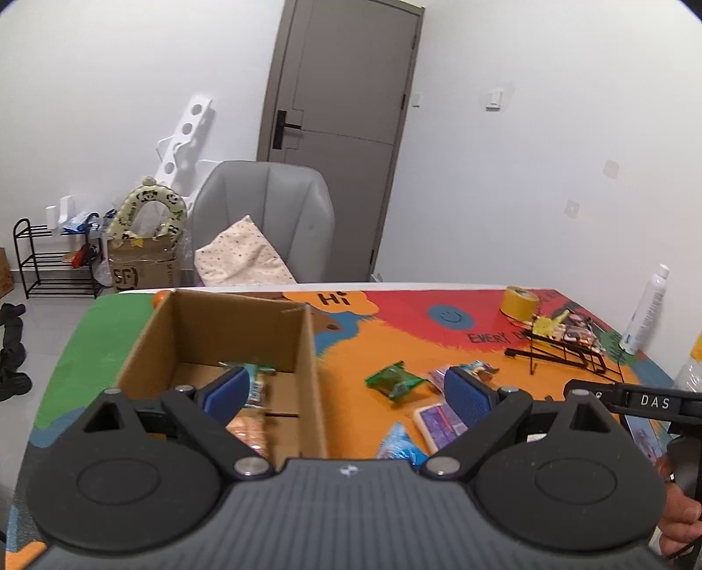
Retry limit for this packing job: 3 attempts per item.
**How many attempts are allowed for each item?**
3 attempts

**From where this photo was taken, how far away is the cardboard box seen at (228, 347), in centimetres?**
35.7 cm

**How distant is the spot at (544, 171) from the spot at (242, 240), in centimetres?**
107.6 cm

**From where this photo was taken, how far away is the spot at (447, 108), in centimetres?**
146.0 cm

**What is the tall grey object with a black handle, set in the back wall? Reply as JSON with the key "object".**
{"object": "door"}

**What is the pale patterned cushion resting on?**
The grey chair

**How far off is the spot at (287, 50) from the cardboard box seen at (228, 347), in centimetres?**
184.6 cm

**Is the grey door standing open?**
No, it is closed

